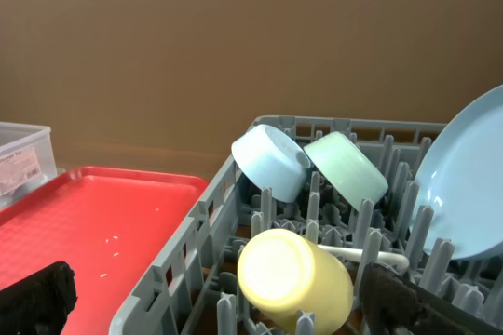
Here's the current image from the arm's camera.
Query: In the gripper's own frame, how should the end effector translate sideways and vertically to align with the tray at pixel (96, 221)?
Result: 18.2 cm to the left and 19.1 cm down
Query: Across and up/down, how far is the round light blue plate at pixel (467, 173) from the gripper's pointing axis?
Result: 27.9 cm to the right and 7.5 cm down
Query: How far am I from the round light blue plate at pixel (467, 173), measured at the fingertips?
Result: 37.1 cm
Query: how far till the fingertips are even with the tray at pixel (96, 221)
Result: 30.2 cm
